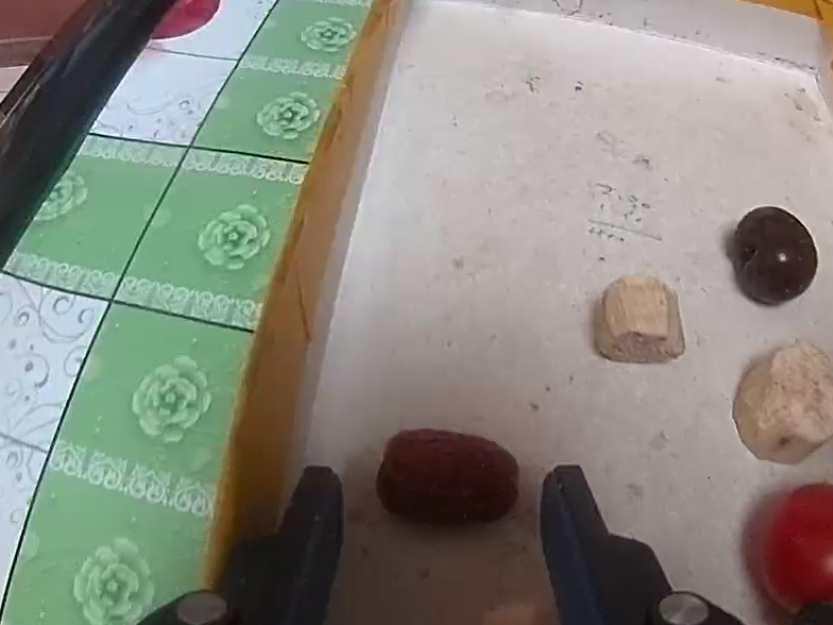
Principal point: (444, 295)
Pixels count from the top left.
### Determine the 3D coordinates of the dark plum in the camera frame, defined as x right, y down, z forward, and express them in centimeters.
(9.3, -1.7, 16.3)

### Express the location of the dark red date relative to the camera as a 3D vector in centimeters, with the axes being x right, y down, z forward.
(0.2, 3.5, 12.8)

